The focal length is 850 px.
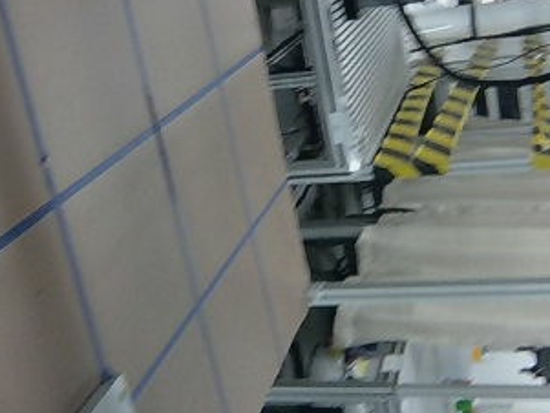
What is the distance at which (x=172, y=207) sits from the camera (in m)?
1.041

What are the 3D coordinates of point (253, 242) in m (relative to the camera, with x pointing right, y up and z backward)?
(-0.034, -0.054, -1.318)

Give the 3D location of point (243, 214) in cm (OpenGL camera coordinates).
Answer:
(-4.7, -1.2, -128.6)

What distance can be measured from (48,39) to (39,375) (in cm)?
30.6

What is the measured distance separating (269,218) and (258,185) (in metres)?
0.071

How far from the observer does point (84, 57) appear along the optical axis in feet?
2.798

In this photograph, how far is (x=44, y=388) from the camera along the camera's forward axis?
2.505ft

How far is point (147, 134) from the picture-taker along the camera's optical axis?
983mm

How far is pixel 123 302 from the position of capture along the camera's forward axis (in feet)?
2.984

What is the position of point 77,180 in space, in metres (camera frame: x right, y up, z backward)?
(-0.192, 0.026, -0.832)

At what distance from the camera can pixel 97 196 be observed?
865 mm

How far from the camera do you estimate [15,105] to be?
0.739m

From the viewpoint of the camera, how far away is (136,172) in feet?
3.126

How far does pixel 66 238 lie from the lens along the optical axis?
2.657 ft
